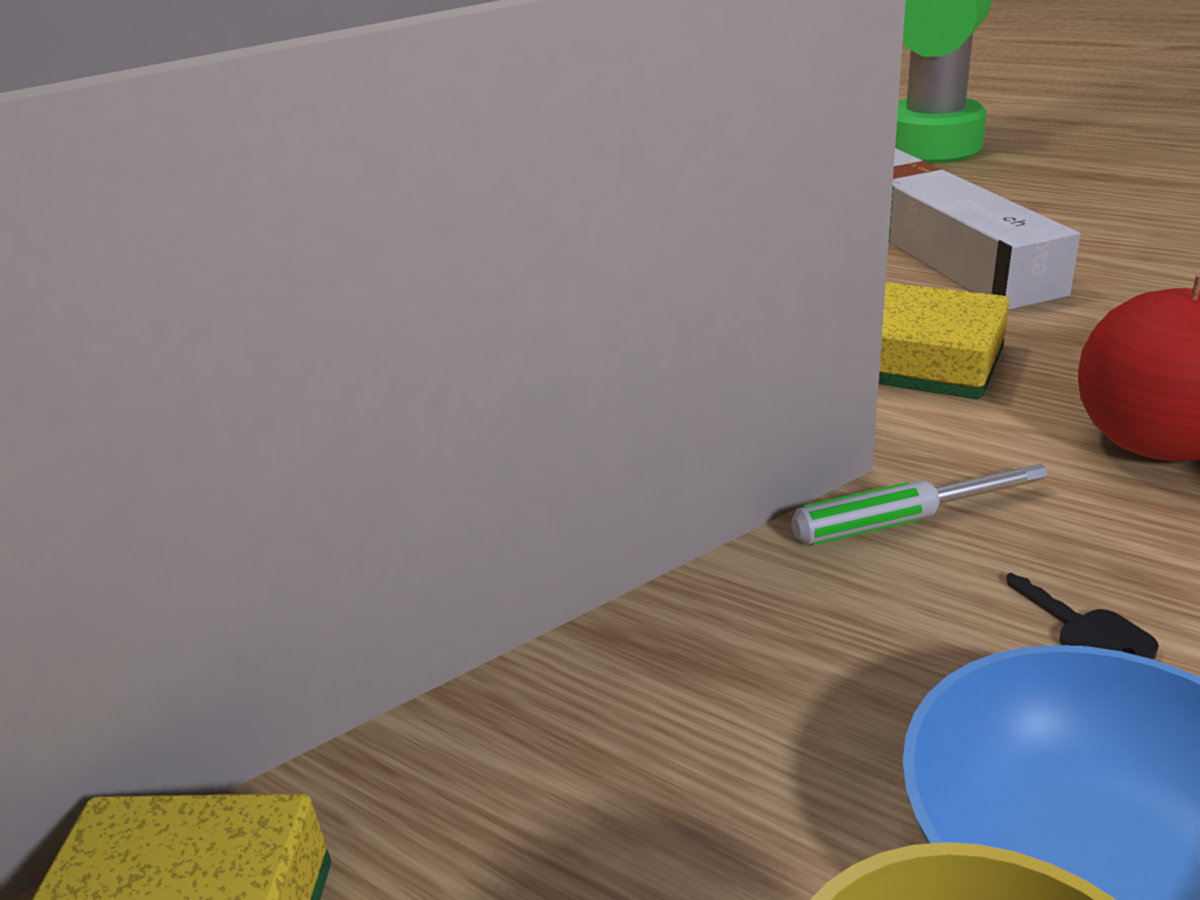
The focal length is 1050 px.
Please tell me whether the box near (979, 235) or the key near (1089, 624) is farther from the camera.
box
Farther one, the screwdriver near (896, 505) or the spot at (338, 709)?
screwdriver near (896, 505)
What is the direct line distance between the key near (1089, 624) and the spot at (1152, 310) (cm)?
14.6
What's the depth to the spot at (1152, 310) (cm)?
43.5
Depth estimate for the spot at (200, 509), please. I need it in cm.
29.8
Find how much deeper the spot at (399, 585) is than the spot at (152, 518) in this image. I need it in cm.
5.8
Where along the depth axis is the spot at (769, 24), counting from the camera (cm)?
34.0
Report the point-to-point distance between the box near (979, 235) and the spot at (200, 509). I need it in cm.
47.2
